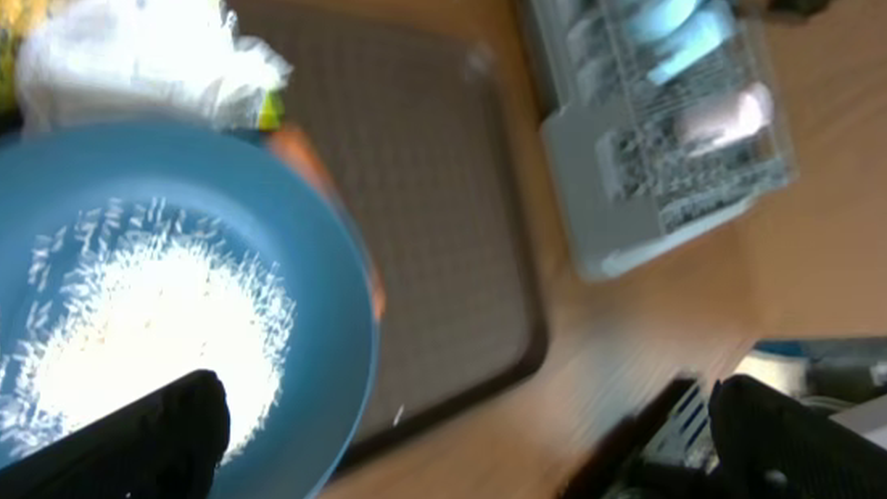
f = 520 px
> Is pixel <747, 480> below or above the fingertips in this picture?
below
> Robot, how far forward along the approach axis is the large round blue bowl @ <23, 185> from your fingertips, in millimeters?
124 mm
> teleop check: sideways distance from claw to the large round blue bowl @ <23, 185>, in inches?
7.2 in to the left
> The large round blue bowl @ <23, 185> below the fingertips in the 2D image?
no
